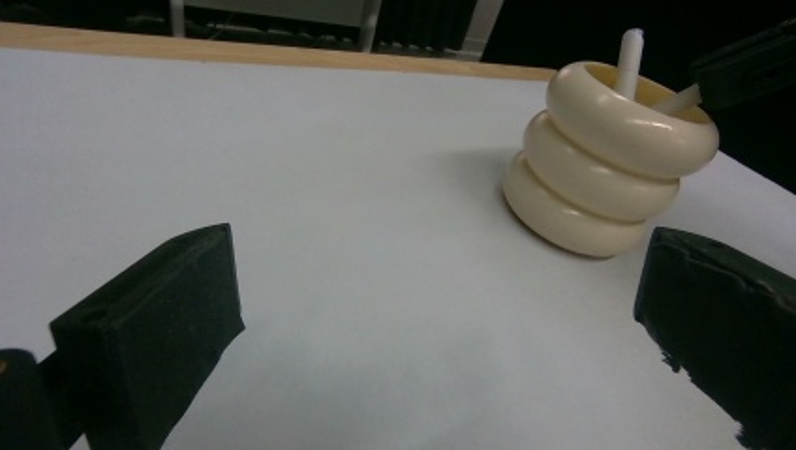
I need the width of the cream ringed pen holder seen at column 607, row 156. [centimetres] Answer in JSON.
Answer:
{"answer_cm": 9.6}
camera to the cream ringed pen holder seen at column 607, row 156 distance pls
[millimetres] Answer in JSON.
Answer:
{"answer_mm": 227}
